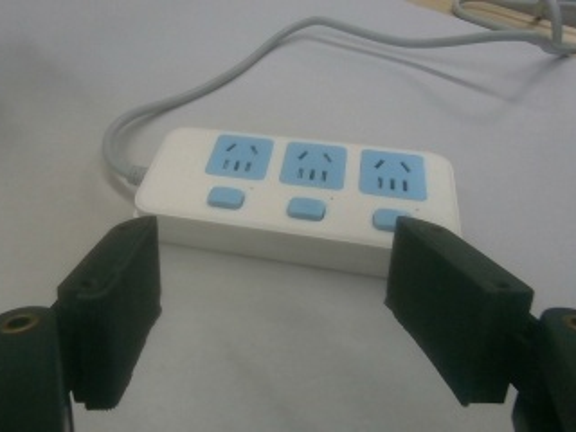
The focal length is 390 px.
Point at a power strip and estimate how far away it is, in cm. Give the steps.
Pixel: (292, 200)
Edge pixels: (141, 183), (457, 220)
Apparent size = sqrt((457 - 141)^2 + (220 - 183)^2) = 318 px
Physical size: about 16.4 cm
Distance = focal length * physical size / apparent size = 390 * 16.4 / 318 = 20.1 cm
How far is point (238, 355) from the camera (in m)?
0.18
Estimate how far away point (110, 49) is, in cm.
36.6
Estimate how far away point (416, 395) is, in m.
0.17
